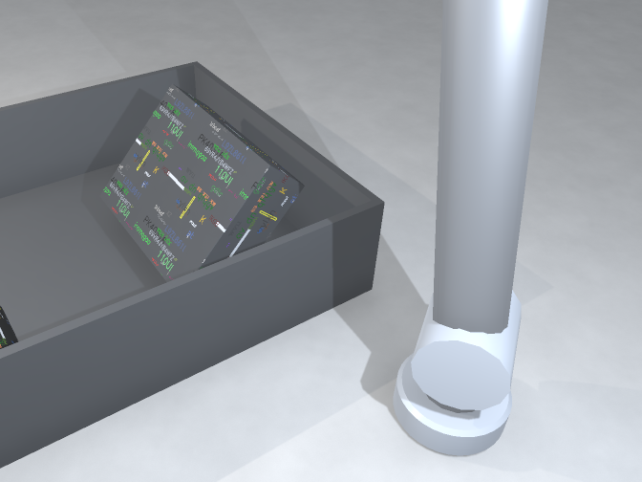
which is nearer, the surface at <201, 94> or the surface at <252, 209> The surface at <252, 209>.
Depth of the box at <197, 188> from the viewer? Roughly is fine. 68 cm.
How far away does the surface at <251, 94> sit from the point where this was shot? Roughly is fine. 110 cm.
Tell me how far into the scene the surface at <155, 181> sits, measured from the camera. Roughly is fine. 72 cm.
How far away does the surface at <524, 202> sit from the point where this was shot? Roughly is fine. 89 cm.
